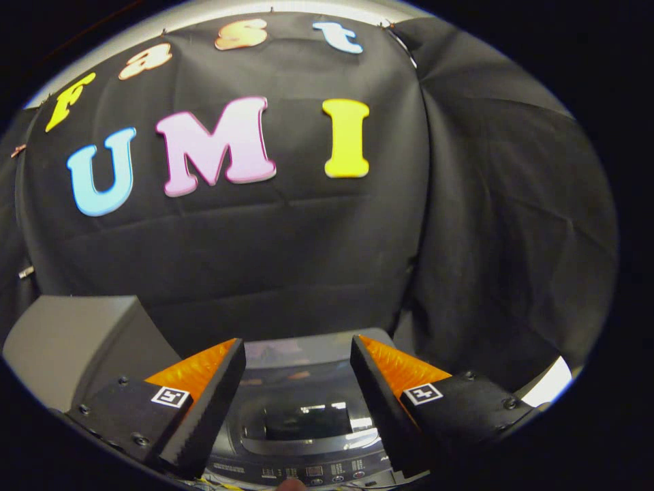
Along the viewing direction, how far away is the booth wall at <280, 259>? Roughly is fine.
about 663 millimetres
Guess how far the point at <321, 275> is from the lens. Roughly is fine.
about 727 millimetres
Is the point at <140, 202> more remote from the camera than the point at <325, 275>?
no
Does the point at <436, 157> sit beyond the 1000 millimetres mark from the camera?
no
